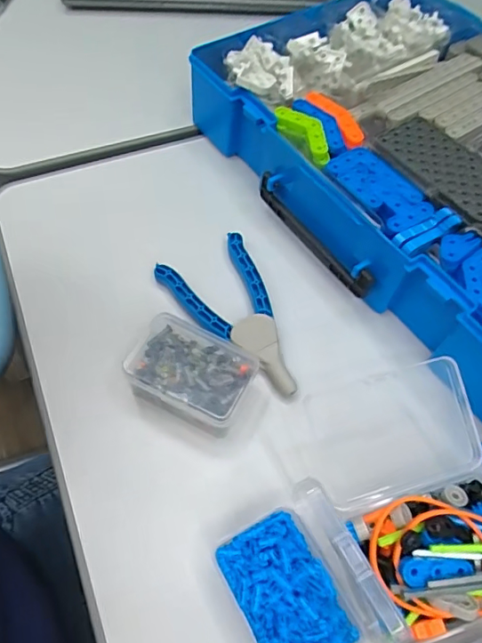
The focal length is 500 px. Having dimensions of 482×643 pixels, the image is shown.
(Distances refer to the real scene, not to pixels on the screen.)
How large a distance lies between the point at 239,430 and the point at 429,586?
13.1 centimetres

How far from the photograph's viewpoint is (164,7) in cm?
52.4

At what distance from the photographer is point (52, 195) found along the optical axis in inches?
16.90

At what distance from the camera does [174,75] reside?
67.1 cm

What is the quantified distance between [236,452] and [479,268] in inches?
7.37

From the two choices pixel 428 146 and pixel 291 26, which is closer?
pixel 428 146

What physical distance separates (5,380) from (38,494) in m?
0.56

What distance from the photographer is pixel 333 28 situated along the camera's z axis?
1.373 feet

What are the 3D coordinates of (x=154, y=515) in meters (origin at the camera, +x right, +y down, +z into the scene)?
(-0.050, 0.112, 0.293)

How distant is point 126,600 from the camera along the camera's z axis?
269 millimetres

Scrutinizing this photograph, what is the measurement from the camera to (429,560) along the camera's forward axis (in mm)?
255

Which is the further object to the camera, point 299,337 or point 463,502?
point 299,337

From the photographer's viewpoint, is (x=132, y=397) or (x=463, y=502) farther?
(x=132, y=397)

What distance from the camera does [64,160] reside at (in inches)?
16.48

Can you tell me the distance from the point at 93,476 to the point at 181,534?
2.46 inches

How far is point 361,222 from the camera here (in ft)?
1.10

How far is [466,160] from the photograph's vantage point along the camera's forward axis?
13.72 inches

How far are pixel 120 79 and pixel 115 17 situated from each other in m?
0.19

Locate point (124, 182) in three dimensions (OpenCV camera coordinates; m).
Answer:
(-0.103, -0.123, 0.439)

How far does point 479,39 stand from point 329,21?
125 millimetres

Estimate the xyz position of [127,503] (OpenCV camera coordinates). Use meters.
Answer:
(-0.066, 0.106, 0.294)

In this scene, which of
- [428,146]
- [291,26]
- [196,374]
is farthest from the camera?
[291,26]

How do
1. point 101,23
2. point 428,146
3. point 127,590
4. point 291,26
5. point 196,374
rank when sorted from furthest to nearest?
1. point 101,23
2. point 291,26
3. point 428,146
4. point 196,374
5. point 127,590
